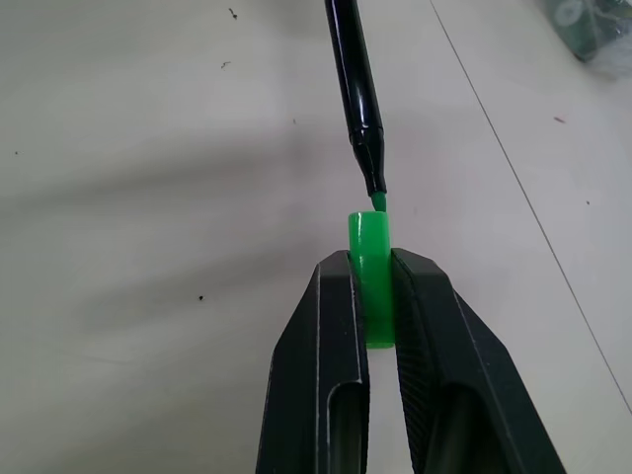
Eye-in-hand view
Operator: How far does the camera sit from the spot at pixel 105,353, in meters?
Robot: I'd say 0.137 meters.
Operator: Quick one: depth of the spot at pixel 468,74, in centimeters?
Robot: Approximately 27.4 centimeters.
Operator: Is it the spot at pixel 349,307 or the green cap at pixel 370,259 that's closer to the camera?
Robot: The spot at pixel 349,307, by the look of it.
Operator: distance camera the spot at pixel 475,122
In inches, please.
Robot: That's 10.2 inches.
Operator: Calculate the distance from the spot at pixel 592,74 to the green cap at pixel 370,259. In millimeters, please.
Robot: roughly 401 millimeters
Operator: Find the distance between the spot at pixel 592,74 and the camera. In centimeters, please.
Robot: Around 36.3 centimeters.
